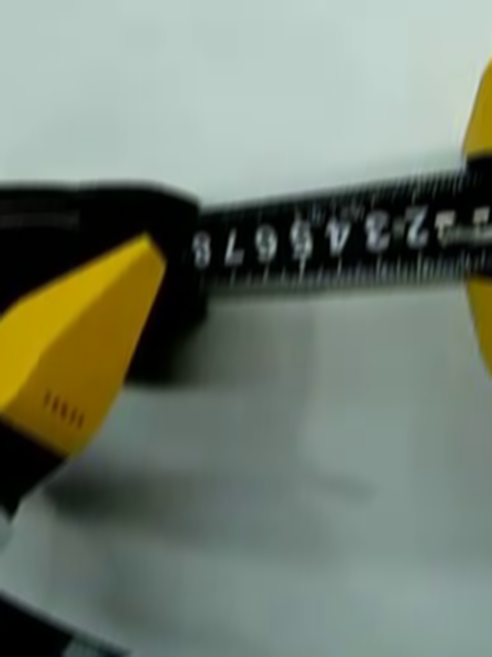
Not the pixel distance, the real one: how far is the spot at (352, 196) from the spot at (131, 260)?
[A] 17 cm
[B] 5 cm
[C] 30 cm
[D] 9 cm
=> B
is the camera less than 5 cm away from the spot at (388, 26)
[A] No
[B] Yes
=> A
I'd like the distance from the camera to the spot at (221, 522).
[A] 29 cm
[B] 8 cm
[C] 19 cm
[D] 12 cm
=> C
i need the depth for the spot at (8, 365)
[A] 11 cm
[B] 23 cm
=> A
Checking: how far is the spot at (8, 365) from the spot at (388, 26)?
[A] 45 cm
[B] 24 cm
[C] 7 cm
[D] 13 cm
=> D
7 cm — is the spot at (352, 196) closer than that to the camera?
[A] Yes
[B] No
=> B
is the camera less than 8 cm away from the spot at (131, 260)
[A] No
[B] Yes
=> A
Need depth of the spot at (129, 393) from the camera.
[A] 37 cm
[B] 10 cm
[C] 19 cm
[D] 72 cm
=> C
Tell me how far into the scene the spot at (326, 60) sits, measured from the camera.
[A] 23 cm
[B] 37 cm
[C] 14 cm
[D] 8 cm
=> C
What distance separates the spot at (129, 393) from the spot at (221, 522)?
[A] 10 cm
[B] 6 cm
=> B
